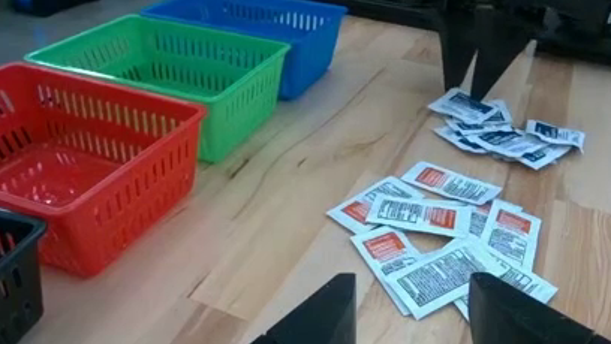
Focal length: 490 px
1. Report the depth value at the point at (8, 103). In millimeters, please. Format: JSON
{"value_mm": 348}
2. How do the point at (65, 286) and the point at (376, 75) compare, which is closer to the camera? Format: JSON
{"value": "point at (65, 286)"}
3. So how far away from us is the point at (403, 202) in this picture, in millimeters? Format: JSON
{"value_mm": 311}
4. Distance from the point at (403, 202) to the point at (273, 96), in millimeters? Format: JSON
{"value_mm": 146}
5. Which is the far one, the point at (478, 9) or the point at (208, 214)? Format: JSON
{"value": "point at (478, 9)"}
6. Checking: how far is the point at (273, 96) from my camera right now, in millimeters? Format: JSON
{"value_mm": 397}
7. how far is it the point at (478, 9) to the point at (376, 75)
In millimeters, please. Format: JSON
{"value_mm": 122}
